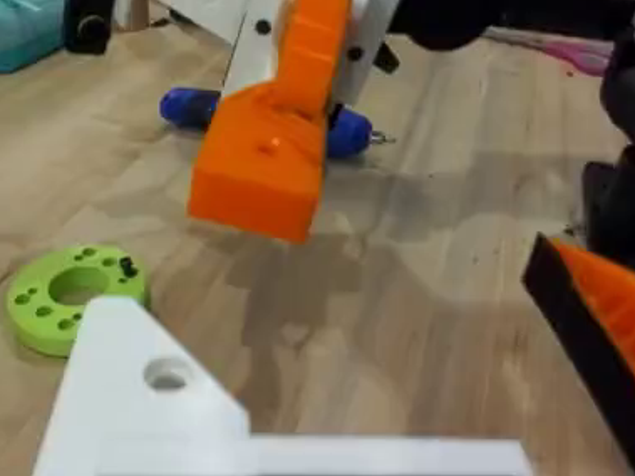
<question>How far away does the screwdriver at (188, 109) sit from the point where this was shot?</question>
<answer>about 0.584 metres</answer>
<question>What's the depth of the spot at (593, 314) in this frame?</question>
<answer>about 0.144 metres</answer>
